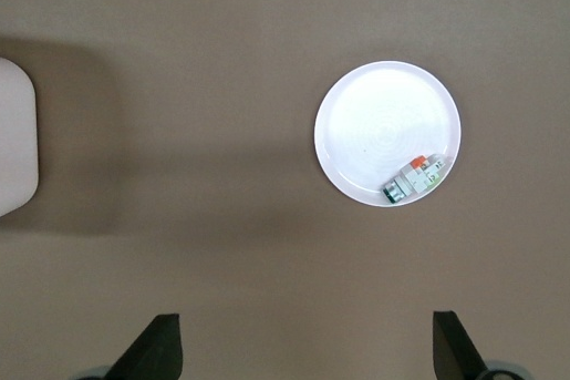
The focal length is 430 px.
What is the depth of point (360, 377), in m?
0.62
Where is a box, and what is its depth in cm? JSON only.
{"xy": [3, 142], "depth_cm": 48.4}
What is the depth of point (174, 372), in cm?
14.2
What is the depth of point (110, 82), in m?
0.55
